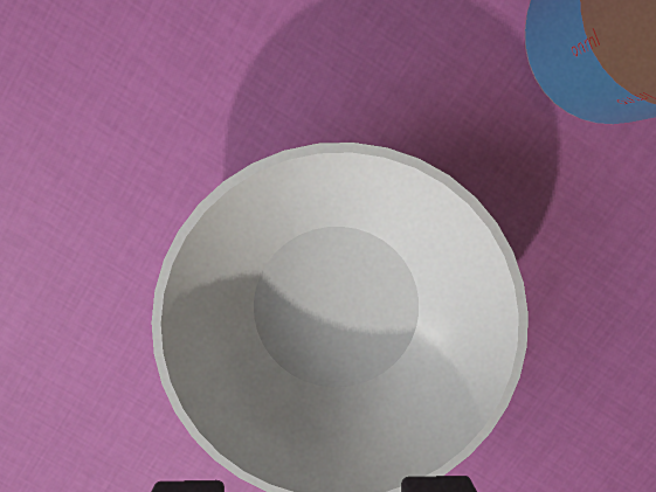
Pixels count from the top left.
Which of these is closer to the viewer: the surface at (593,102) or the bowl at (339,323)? surface at (593,102)
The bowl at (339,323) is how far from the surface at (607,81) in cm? 11.8
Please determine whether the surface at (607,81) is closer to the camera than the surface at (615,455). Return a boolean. True
